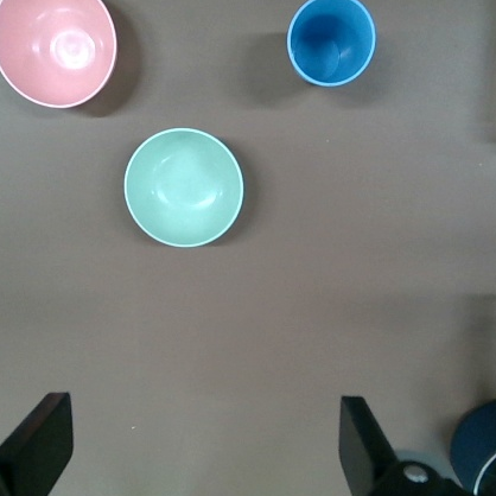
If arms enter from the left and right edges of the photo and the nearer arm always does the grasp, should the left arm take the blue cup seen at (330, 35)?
No
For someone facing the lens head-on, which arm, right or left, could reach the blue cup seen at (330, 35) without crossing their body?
Left
